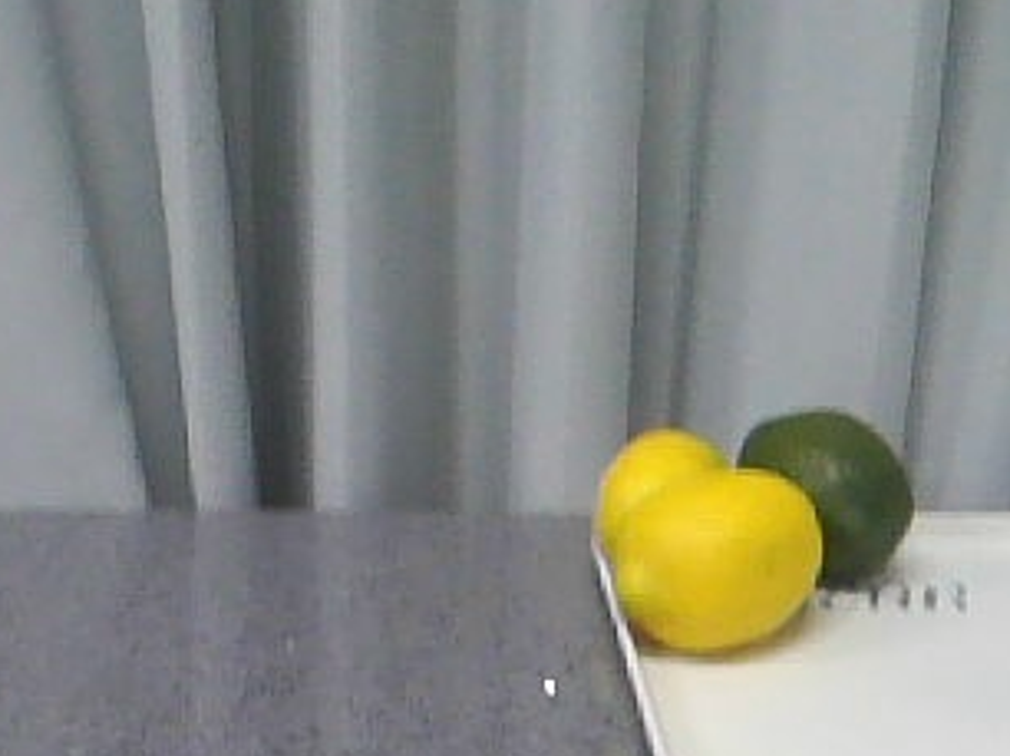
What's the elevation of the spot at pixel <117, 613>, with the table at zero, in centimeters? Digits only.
0.0

